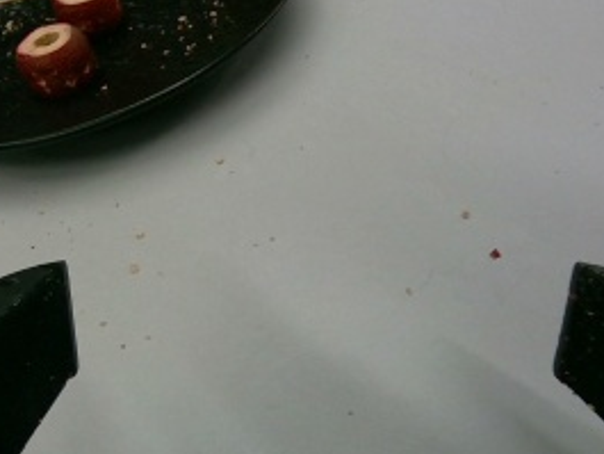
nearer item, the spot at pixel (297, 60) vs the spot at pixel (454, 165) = The spot at pixel (454, 165).
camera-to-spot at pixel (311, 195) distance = 16.3 centimetres.
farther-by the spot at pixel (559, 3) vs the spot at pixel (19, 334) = 13.8 centimetres.
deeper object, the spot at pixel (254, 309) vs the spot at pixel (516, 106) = The spot at pixel (516, 106).
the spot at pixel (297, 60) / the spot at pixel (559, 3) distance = 10.8 centimetres.
